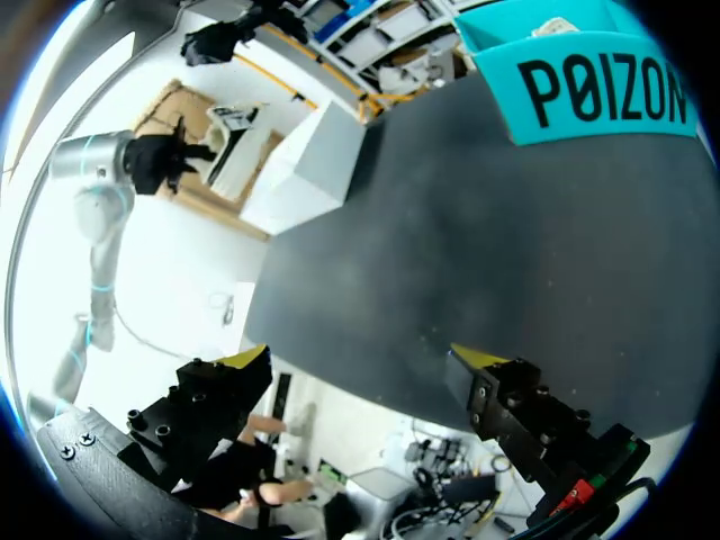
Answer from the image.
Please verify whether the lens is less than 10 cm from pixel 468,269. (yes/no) no
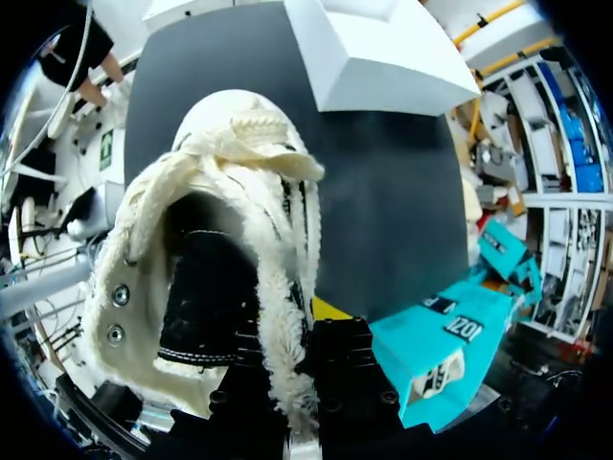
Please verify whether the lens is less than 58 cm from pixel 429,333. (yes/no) yes
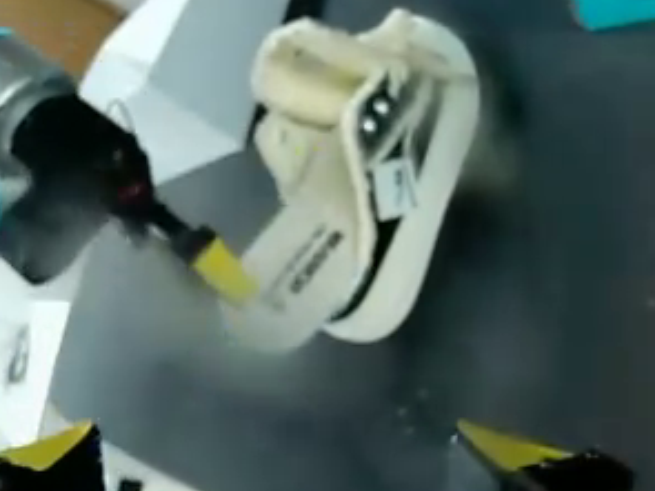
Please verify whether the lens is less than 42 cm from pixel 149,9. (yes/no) no
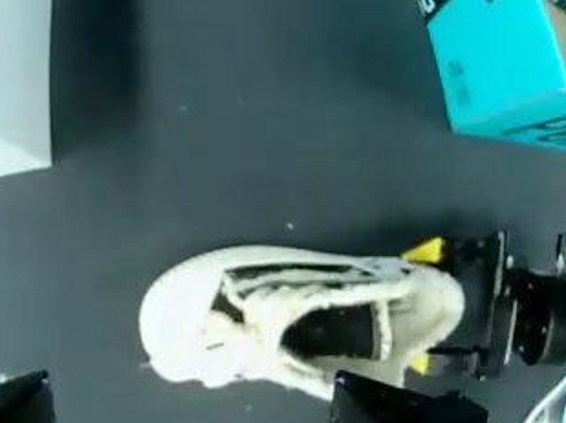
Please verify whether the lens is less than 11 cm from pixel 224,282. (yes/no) no
